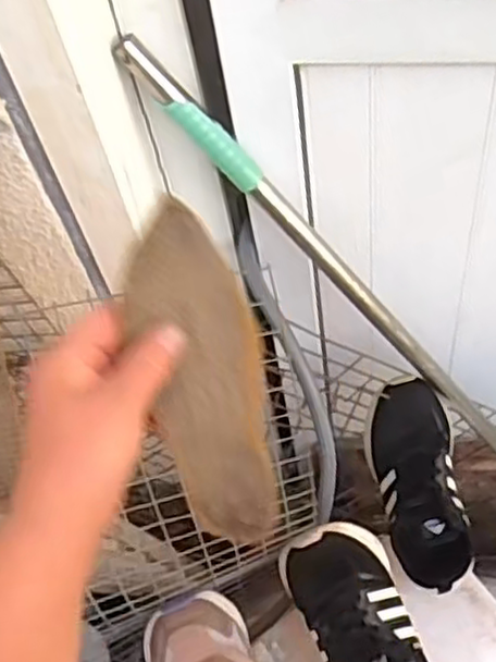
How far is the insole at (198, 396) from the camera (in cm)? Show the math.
Edges: (155, 207), (271, 534)
Real span ≈ 19.3 cm
Span in pixels = sqrt((271 - 155)^2 + (534 - 207)^2) = 347 px
Focal length ≈ 770 px
Distance = focal length * real span / span in pixels = 770 * 19.3 / 347 = 42.8 cm
